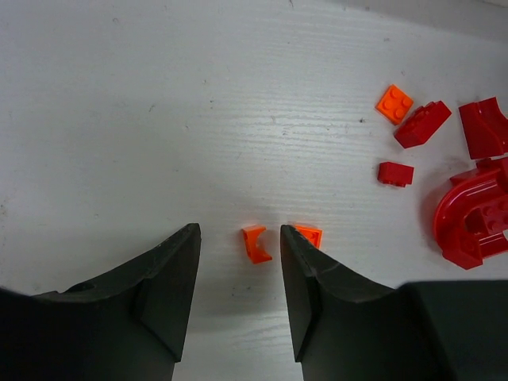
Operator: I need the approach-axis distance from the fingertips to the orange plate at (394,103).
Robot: Approx. 6.4 cm.
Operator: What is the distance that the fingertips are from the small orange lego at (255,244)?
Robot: Approx. 1.0 cm.
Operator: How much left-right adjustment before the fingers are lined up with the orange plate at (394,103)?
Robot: Right 8.2 cm.
